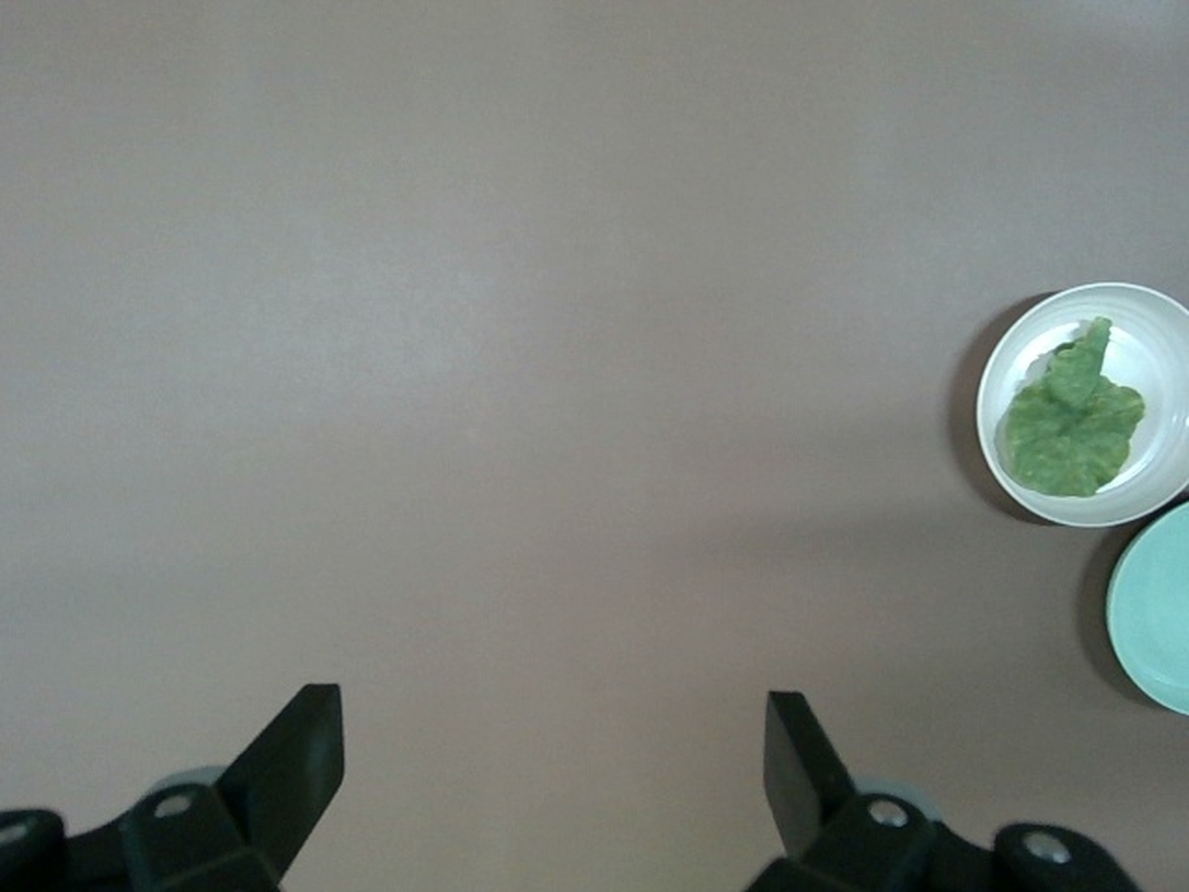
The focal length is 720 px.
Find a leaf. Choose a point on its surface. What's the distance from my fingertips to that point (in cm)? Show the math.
Where the fingertips would meet: pixel (555, 726), depth ~ 16.4 cm
Leaf: pixel (1074, 417), depth ~ 58.7 cm
Forward = object depth - fingertip depth = 58.7 - 16.4 = 42.3 cm
Right of the fingertips ~ 40.0 cm
Down from the fingertips ~ -9.3 cm
Straight-line distance = sqrt(forward**2 + right**2 + down**2) = sqrt(42.3**2 + 40.0**2 + (-9.3)**2) = 59.0 cm
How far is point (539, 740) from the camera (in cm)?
64.9
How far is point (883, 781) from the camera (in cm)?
64.8
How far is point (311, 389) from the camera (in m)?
0.615
